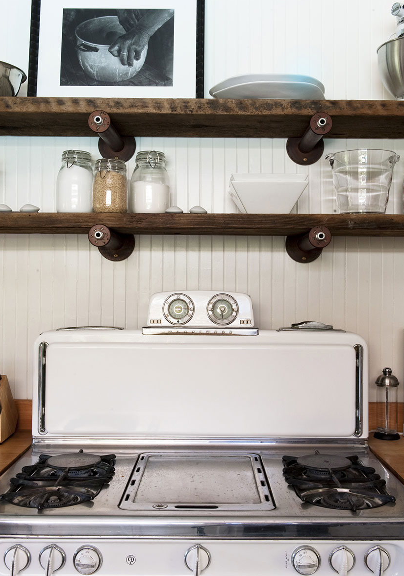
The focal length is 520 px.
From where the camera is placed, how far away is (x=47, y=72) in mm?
1807

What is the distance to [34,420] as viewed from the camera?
1593mm

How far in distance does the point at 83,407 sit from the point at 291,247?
872mm

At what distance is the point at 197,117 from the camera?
5.07ft

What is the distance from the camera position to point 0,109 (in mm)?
1526

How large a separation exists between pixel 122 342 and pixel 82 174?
540 millimetres

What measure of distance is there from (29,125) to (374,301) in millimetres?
1305

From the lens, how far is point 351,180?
1569 mm

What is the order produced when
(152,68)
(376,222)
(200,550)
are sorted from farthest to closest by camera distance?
(152,68), (376,222), (200,550)

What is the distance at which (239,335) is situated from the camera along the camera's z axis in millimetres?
1589

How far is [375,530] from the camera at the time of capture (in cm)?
110

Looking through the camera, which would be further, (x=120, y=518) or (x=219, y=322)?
(x=219, y=322)

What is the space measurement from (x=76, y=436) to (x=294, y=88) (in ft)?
4.13

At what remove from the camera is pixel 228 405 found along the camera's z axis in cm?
159

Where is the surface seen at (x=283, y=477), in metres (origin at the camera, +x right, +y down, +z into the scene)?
(0.22, 0.50, 1.34)

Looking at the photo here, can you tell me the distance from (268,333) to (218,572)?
2.33 feet

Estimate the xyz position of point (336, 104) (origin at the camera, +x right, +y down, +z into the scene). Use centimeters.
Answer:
(39, -53, 151)

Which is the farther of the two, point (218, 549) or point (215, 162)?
point (215, 162)

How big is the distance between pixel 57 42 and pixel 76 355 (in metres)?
1.09

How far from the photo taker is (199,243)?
1810 millimetres

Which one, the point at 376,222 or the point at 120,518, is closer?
the point at 120,518

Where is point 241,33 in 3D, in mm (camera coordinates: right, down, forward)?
(141, -899, 1846)

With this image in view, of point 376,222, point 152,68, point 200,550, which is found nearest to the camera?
point 200,550
